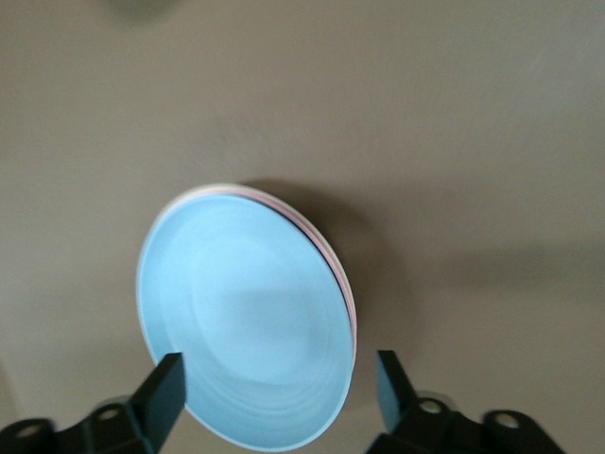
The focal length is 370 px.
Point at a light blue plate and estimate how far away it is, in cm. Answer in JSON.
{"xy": [238, 293], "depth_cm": 28.3}
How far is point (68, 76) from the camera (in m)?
0.33
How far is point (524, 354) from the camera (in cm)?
24.0
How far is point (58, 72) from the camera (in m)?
0.34
